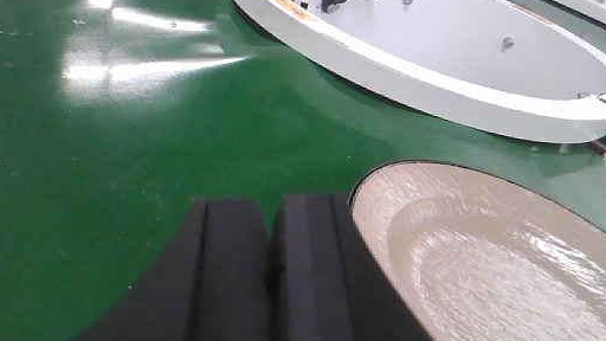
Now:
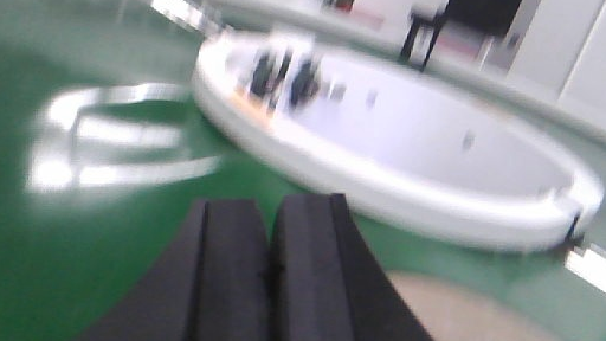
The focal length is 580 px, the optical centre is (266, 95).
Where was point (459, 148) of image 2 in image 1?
[498, 49]
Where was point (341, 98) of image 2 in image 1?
[376, 0]
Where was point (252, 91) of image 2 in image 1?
out of view
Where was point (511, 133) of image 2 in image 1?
[553, 37]
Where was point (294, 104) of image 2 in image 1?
[326, 7]
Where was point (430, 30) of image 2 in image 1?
out of view
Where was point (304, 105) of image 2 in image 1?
[337, 9]
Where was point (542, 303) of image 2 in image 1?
[580, 199]
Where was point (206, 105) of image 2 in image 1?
[238, 2]
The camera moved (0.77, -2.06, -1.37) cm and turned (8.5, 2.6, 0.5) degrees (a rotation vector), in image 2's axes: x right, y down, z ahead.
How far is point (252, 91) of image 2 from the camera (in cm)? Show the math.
Same point in image 1: out of view, so can't triangulate
Estimated depth: about 98.4 cm
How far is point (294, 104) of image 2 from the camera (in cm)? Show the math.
Same point in image 1: (326, 7)
Lens distortion: small
With the camera's turn undone = (326, 7) rotated by (-8.5, -2.6, -0.5) degrees = (299, 93)
Parallax in y = 93 - 104 = -11 px
Pixels from centre = 93 - 95 = -2 px
Depth = (focal length * move down - pixels from centre * move ahead) / parallax = (580 * (-2.06) - (-2) * (-1.37)) / (-11) = (-1194.8 - 2.74) / (-11) = -1197.54 / (-11) = 108.9 cm
